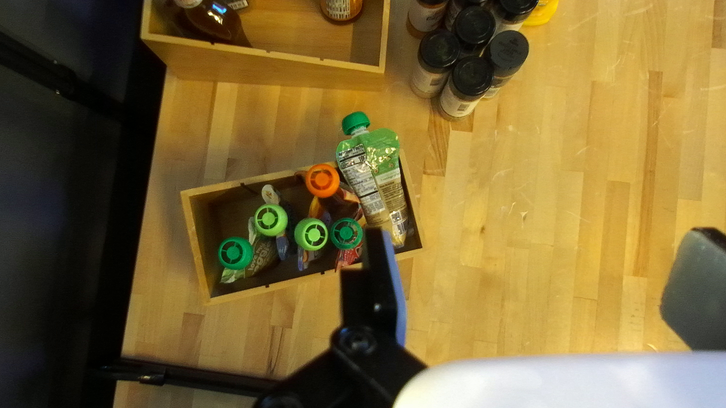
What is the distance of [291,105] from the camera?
26.16 inches

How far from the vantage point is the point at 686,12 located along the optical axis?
0.684 m

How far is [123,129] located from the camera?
2.786ft

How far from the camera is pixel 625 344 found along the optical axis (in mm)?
633

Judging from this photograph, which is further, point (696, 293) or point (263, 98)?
point (263, 98)

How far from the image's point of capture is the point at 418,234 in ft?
1.941

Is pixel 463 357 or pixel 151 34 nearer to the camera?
pixel 151 34

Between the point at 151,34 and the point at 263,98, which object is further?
the point at 263,98

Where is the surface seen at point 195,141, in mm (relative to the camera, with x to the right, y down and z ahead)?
(-221, -82, 657)

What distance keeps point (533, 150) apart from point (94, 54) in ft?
2.152

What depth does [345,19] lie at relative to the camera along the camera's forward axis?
25.59 inches

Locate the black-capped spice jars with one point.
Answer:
(475, 29)

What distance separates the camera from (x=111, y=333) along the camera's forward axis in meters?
0.859

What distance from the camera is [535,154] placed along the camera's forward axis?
66.1 centimetres

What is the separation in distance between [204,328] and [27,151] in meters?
0.324

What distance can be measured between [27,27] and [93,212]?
29.0cm

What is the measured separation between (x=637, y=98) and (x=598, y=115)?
5.3cm

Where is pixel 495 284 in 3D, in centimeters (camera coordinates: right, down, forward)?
(16.2, 10.0, 64.1)
